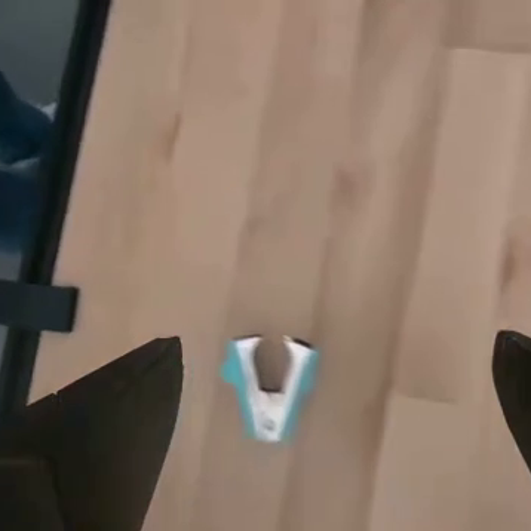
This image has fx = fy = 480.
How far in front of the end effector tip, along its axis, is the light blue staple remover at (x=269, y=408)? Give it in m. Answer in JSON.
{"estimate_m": 0.104}
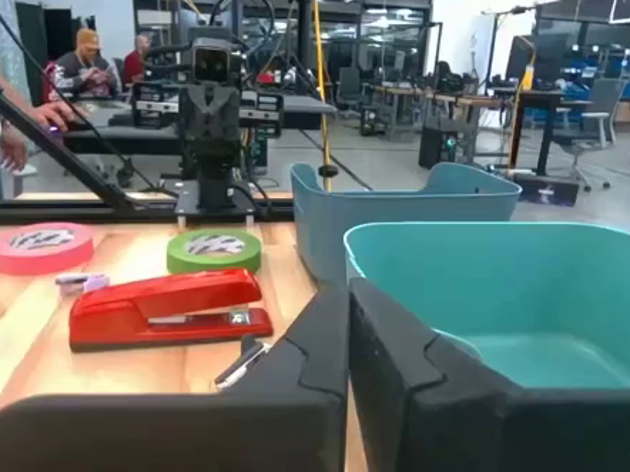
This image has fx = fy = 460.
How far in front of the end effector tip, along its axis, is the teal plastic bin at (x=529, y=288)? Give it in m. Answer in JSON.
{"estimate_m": 0.301}
